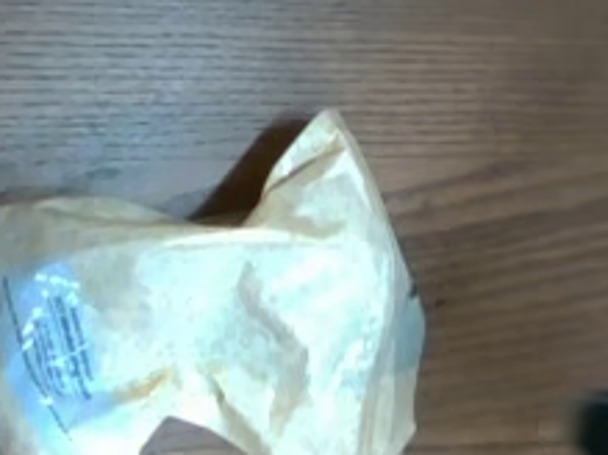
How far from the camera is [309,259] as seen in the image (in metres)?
0.33

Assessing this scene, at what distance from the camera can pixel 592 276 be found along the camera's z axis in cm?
43.9

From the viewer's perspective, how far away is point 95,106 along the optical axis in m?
0.35

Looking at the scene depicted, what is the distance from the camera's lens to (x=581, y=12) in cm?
42.9

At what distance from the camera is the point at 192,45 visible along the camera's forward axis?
1.198 ft

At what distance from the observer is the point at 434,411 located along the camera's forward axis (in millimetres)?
413

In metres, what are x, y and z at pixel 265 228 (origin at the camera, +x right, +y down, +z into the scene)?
(-0.015, 0.001, 0.325)

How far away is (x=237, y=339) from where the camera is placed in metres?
0.34

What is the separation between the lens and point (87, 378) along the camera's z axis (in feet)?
1.04

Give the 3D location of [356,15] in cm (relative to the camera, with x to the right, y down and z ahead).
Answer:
(2.1, -9.0, 39.0)

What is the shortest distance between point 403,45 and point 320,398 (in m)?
0.16

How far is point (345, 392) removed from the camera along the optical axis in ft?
1.14

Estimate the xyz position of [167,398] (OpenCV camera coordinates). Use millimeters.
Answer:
(-52, 64, 336)

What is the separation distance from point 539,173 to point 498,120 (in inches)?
1.26

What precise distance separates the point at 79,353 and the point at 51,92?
4.13 inches
